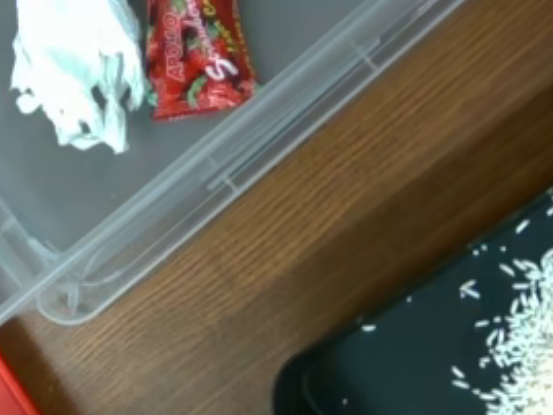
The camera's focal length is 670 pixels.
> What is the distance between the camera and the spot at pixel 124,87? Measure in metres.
Around 0.322 metres.
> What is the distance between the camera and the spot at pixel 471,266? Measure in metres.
Around 0.311 metres.
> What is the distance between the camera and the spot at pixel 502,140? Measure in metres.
Around 0.313 metres.
